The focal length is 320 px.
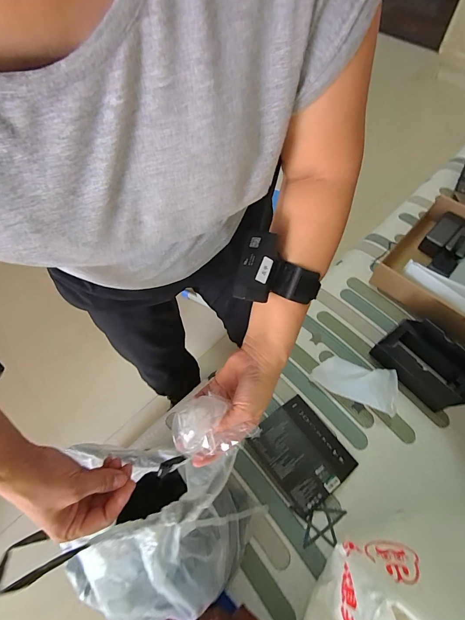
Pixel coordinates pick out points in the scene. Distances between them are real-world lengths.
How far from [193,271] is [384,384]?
0.508m

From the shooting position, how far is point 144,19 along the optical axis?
0.544 feet

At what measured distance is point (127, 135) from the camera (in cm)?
20.5

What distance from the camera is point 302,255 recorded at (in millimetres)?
333

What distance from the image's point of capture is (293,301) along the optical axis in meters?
0.333

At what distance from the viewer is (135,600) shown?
453 millimetres

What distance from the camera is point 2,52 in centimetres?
16.1

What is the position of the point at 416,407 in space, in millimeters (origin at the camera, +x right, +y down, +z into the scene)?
(405, 214, 711)

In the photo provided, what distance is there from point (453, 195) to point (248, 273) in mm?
995

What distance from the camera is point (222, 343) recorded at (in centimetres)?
111.1

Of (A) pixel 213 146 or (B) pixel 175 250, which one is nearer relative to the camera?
(A) pixel 213 146

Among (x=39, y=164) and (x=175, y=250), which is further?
(x=175, y=250)

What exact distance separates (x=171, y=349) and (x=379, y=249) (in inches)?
26.32

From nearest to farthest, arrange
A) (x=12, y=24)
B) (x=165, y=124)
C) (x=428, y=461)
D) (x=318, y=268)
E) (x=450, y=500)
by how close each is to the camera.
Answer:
1. (x=12, y=24)
2. (x=165, y=124)
3. (x=318, y=268)
4. (x=450, y=500)
5. (x=428, y=461)

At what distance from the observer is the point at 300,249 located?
332 mm

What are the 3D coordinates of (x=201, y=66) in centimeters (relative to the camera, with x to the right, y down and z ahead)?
(-1.8, -14.0, 18.4)

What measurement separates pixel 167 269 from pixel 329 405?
1.670 feet

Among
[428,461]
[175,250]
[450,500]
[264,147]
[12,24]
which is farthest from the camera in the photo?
[428,461]

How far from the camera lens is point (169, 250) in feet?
1.209

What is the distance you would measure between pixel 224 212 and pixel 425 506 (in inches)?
24.03

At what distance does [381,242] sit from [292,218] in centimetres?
75.0

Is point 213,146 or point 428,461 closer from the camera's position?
point 213,146

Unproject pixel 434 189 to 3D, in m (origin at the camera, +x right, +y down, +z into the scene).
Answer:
(0.650, -0.387, 1.035)
